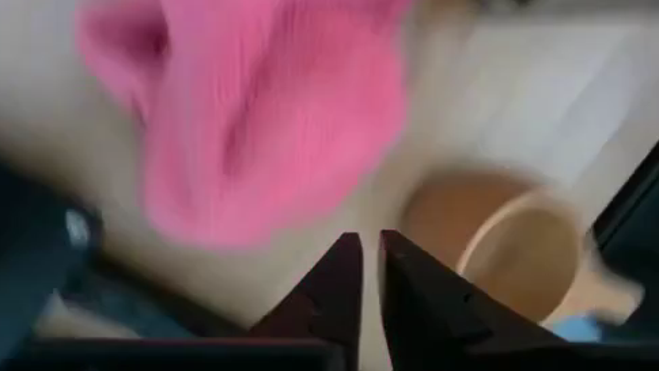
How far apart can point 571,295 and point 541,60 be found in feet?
0.477

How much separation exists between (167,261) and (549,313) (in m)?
0.219

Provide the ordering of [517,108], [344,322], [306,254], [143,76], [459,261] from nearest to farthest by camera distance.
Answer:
[344,322], [143,76], [459,261], [306,254], [517,108]

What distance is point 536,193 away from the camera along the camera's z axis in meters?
0.240

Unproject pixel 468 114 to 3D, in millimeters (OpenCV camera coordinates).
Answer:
(86, -44, 273)

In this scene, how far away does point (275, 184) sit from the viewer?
0.183m

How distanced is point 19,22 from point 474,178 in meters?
0.248

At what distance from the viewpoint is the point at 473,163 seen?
0.287m

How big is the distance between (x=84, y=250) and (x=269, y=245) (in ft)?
0.312

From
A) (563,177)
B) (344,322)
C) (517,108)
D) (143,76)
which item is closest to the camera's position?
(344,322)

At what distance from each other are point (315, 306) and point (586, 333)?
381 millimetres

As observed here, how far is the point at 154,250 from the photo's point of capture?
231 millimetres

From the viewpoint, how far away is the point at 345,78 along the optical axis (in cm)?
17.8

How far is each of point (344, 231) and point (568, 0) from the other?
20.0 centimetres

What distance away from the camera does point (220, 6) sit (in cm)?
15.1

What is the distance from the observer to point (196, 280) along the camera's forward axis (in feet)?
0.802

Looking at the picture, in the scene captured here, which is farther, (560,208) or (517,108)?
(517,108)

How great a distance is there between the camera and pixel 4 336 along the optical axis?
19.4 cm

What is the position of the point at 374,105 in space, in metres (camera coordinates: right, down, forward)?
(0.019, -0.035, 0.190)

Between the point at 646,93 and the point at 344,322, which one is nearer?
the point at 344,322

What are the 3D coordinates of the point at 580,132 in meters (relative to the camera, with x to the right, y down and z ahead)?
(0.178, -0.038, 0.313)

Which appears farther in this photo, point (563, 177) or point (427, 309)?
point (563, 177)

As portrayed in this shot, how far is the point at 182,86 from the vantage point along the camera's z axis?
0.157m
